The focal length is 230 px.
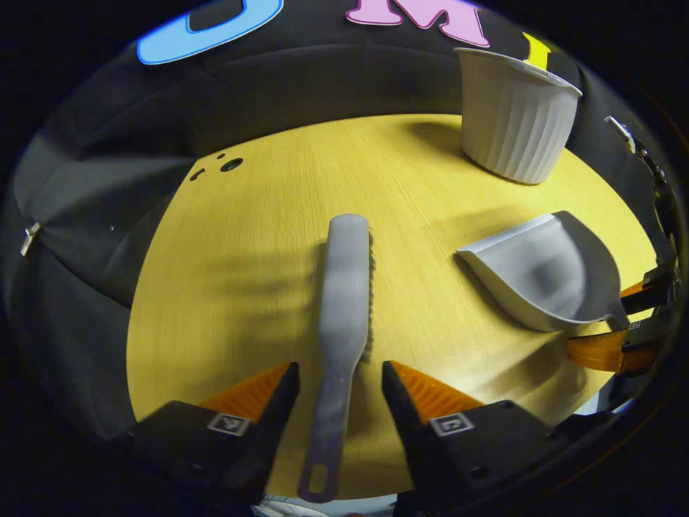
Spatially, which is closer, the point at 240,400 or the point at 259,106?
the point at 240,400

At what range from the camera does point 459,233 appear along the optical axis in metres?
0.243

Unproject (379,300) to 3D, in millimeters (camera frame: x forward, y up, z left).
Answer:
(206, -44, -32)

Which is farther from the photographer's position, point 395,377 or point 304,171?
point 304,171

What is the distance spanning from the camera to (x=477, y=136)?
280 millimetres

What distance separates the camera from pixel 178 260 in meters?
0.268

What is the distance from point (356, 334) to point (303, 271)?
4.42 inches

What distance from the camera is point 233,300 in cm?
22.1

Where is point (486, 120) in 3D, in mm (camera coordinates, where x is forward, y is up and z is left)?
(239, 240, -218)

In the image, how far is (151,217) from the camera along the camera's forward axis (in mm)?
456

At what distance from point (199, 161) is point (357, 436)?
2.292ft

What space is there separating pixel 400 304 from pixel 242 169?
0.404m

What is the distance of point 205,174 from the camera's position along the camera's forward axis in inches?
16.37

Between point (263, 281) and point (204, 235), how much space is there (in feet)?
0.481

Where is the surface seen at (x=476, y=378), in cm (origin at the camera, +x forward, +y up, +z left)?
(14.9, -11.6, -11.4)

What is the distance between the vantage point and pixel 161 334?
19.9 cm

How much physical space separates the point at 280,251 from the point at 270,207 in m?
0.094

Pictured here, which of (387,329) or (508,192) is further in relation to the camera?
(508,192)

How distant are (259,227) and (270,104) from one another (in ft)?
1.229

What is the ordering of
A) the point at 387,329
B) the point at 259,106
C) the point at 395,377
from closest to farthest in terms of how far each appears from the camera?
1. the point at 395,377
2. the point at 387,329
3. the point at 259,106

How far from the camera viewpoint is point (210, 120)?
0.378m

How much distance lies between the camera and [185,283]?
241mm

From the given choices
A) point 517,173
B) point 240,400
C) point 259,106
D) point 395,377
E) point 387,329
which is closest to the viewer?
point 240,400
